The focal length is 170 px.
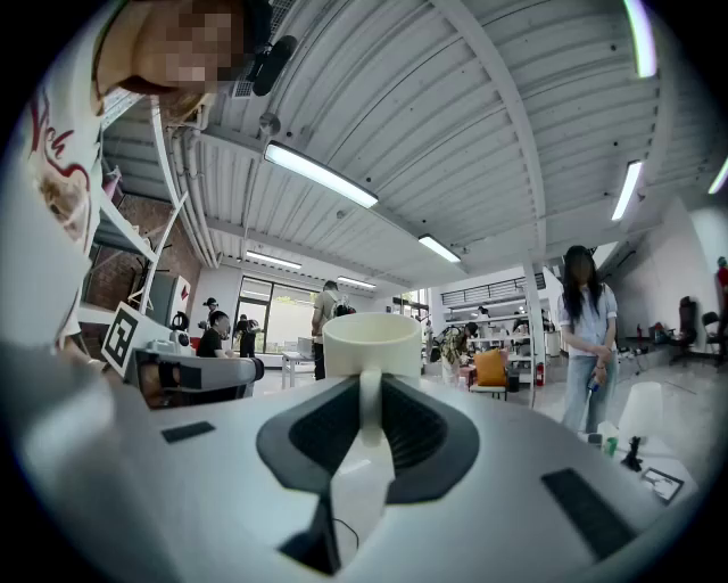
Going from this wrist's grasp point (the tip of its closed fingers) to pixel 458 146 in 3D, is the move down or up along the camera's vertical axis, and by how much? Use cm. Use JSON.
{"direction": "up", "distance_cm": 157.8}

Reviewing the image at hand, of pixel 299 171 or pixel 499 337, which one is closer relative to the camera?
pixel 299 171

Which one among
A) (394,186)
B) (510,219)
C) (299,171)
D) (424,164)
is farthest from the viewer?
(510,219)

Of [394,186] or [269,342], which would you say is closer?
[394,186]

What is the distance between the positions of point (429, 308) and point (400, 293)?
114.1 centimetres

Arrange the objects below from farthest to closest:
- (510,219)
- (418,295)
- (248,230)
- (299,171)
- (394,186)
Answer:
1. (418,295)
2. (248,230)
3. (510,219)
4. (394,186)
5. (299,171)

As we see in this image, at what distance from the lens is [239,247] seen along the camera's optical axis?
11.990 ft

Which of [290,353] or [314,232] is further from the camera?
[314,232]

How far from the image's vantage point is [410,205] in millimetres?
2356

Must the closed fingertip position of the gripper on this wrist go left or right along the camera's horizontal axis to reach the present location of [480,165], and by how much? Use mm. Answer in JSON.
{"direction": "right", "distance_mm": 1309}

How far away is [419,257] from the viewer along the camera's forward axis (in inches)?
157.17

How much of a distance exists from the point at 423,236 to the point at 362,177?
48.28 inches

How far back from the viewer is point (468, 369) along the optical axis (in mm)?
2138

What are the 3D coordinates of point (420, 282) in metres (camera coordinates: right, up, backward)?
(1.632, 0.250, -5.375)

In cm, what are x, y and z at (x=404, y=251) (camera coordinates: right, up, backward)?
(77.8, 88.2, -372.1)

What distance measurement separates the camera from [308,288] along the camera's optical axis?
570.9 centimetres

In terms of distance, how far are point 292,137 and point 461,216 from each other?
8.480ft

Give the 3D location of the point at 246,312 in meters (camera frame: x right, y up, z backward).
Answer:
(-3.687, -0.653, -4.493)

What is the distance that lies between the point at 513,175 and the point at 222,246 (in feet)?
19.366

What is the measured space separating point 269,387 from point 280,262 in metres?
2.660

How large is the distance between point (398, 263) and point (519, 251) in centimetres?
300.3

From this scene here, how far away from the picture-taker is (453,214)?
96.33 inches

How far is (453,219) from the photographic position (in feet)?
8.388

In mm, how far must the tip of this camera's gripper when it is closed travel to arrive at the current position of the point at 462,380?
931

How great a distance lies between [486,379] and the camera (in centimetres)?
179.9

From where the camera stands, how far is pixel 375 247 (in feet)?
11.868

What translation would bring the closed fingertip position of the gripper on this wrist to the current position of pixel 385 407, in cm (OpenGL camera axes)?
(1.7, -2.2, 0.8)
